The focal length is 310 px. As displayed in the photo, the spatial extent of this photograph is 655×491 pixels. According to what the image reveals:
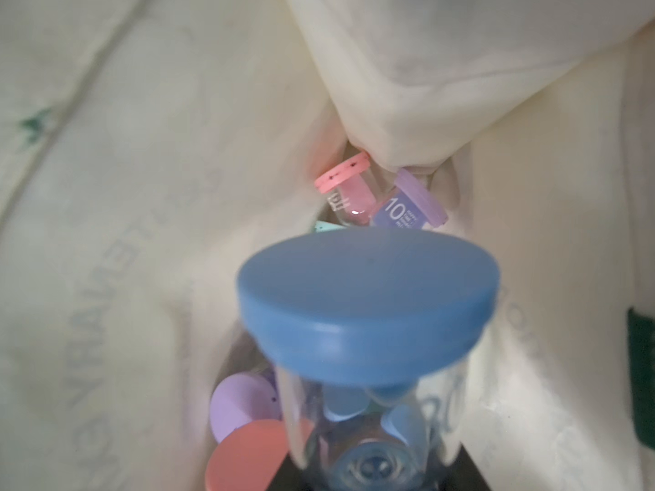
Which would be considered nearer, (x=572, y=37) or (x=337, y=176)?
(x=572, y=37)

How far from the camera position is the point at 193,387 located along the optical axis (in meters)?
0.168

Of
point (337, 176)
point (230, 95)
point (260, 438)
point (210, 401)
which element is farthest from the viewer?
point (337, 176)

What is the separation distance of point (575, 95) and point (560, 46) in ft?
0.096

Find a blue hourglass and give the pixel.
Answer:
[367, 303]

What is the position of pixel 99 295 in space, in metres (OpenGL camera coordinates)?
(-0.079, -0.017, -0.118)

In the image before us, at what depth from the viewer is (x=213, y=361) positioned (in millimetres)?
180

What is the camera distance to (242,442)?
6.36 inches

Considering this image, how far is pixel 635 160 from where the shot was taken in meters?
0.062

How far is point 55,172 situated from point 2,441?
0.075 metres

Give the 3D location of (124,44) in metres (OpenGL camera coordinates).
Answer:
(-0.045, 0.042, -0.079)

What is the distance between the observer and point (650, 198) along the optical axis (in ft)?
0.198

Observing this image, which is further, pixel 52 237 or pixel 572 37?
pixel 52 237

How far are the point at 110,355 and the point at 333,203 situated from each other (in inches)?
5.85

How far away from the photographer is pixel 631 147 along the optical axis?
63mm

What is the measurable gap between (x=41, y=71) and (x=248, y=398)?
158mm

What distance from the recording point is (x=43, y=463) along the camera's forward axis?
4.23 inches

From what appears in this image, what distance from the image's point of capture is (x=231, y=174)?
0.142 meters
